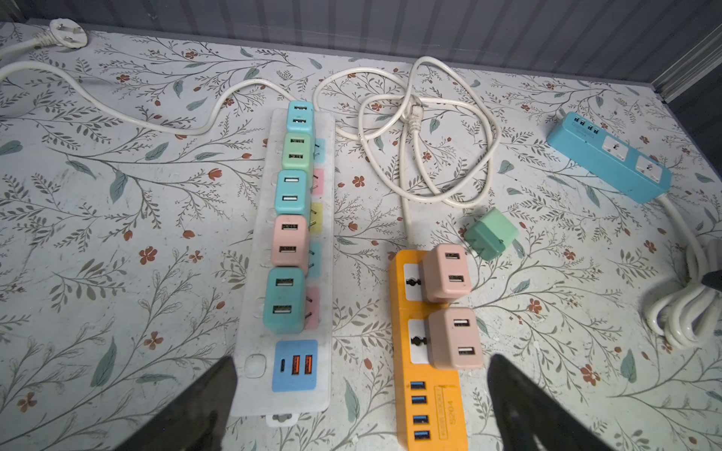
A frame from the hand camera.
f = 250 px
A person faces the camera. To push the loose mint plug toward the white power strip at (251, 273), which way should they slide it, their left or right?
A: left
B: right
B

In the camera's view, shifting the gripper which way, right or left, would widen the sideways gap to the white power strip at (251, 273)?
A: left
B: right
B

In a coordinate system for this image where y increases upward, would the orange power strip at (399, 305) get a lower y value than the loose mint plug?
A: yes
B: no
A

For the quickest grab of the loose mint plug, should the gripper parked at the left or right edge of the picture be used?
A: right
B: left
A

